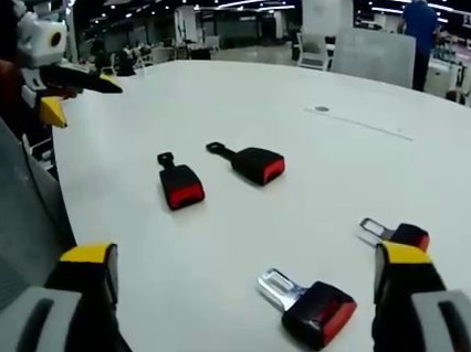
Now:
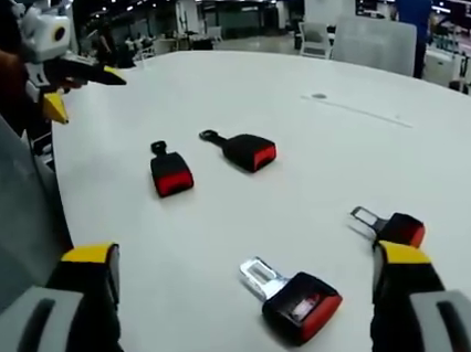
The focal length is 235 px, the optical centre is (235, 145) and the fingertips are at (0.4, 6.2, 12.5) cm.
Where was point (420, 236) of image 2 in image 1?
[425, 245]
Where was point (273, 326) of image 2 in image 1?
[293, 333]
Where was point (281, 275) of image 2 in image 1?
[298, 285]
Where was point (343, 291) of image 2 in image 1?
[356, 298]
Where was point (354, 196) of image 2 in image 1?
[359, 207]
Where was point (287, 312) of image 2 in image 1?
[308, 319]
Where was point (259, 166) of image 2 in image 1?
[268, 179]
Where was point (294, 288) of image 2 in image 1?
[312, 297]
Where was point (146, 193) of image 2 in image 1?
[156, 206]
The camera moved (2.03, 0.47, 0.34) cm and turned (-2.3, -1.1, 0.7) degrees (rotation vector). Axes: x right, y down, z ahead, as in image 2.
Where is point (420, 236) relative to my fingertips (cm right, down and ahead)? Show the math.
In image 1: (425, 245)
Lens distortion: too large to triangulate
Depth by eye ≈ 15.3 cm
Right of the camera ≈ 17.1 cm
Down from the camera ≈ 8.4 cm
From the fingertips = (right, down, depth) - fingertips = (17.1, 8.4, 15.3) - (0.4, 6.2, 12.5) = (16.7, 2.2, 2.8) cm
Between the fingers? no
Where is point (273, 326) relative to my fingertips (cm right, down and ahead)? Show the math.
In image 1: (293, 333)
Lens distortion: too large to triangulate
Depth by eye ≈ 13.7 cm
Right of the camera ≈ 2.9 cm
Down from the camera ≈ 13.7 cm
From the fingertips = (right, down, depth) - fingertips = (2.9, 13.7, 13.7) - (0.4, 6.2, 12.5) = (2.5, 7.5, 1.2) cm
Between the fingers? no
